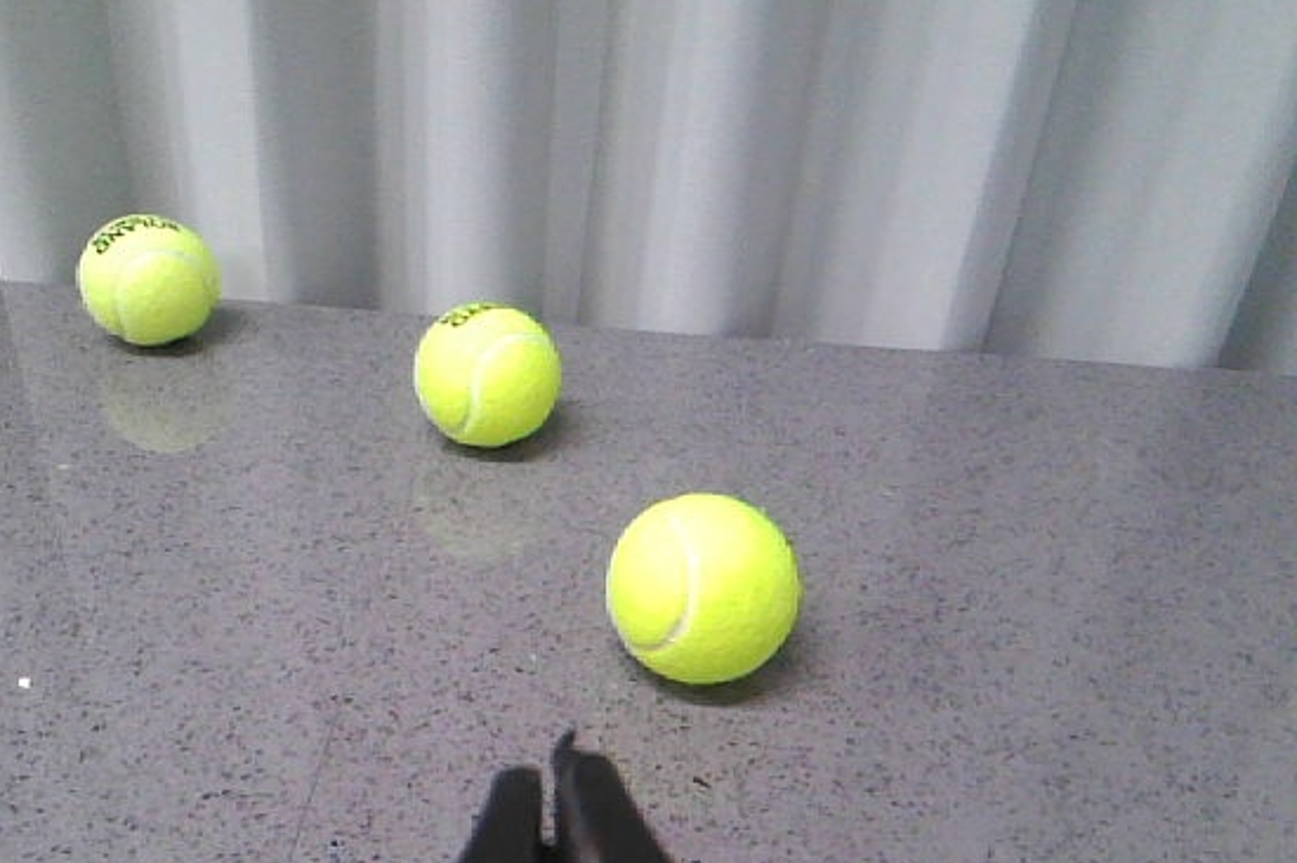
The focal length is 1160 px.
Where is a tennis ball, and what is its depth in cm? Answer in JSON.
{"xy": [701, 581], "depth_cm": 37.8}
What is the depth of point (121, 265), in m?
0.58
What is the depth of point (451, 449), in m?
0.55
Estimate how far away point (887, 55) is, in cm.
61.1
